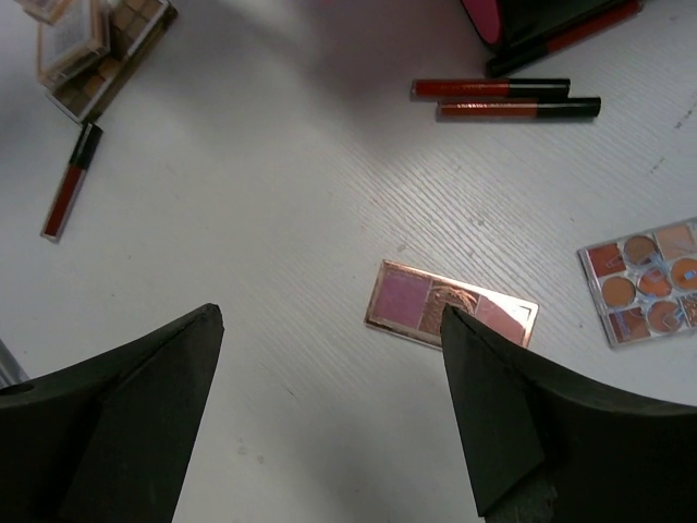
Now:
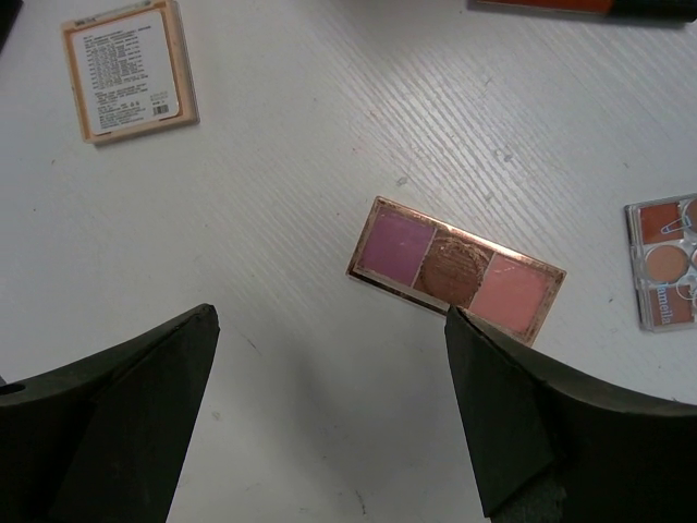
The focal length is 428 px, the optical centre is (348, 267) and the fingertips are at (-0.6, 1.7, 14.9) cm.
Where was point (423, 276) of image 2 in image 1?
[425, 319]
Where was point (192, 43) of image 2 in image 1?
[234, 161]
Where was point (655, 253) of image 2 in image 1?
[606, 284]
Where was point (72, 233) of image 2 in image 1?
[143, 312]
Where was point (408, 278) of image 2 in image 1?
[414, 322]
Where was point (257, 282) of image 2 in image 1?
[292, 338]
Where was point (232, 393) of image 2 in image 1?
[275, 439]
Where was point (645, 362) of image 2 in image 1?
[619, 375]
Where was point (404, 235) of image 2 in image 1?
[407, 288]
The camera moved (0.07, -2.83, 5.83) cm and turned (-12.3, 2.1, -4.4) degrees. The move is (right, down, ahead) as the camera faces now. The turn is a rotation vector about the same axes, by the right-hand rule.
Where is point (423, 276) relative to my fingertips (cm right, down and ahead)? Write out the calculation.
Same point in image 1: (425, 319)
Lens distortion: small
With the camera's turn undone = (425, 319) rotated by (12.3, -2.1, 4.4) degrees = (408, 232)
Shift in y = 232 - 276 = -44 px
Pixels from centre = 232 - 267 = -35 px
Depth = (focal length * move down - pixels from centre * move ahead) / shift = (428 * (-2.83) - (-35) * 5.83) / (-44) = (-1211.24 - (-204.05)) / (-44) = -1007.19 / (-44) = 22.9 cm
Right of the camera = (x - centre x) * depth / focal length = (423 - 348) * 22.9 / 428 = 4.0 cm
Down from the camera = (y - centre y) * depth / focal length = (276 - 267) * 22.9 / 428 = 0.5 cm
From the fingertips = (right, down, depth) - fingertips = (4.0, 0.5, 22.9) - (-0.6, 1.7, 14.9) = (4.6, -1.2, 8.0) cm
If I closed now, would that point be between the fingertips? no
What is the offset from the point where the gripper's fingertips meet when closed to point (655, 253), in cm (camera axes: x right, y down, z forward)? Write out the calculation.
Same point in image 1: (606, 284)
Lens distortion: small
With the camera's turn undone = (606, 284) rotated by (12.3, -2.1, 4.4) degrees = (589, 211)
Shift in x = 589 - 655 = -66 px
Pixels from centre = 589 - 348 = 241 px
Depth = (focal length * move right - pixels from centre * move ahead) / shift = (428 * 0.07 - 241 * 5.83) / (-66) = (29.96 - 1405.03) / (-66) = -1375.07 / (-66) = 20.8 cm
Right of the camera: about 15.1 cm
Down from the camera: about -0.7 cm
From the fingertips = (right, down, depth) - fingertips = (15.1, -0.7, 20.8) - (-0.6, 1.7, 14.9) = (15.7, -2.4, 5.9) cm
If I closed now, would that point be between the fingertips? no
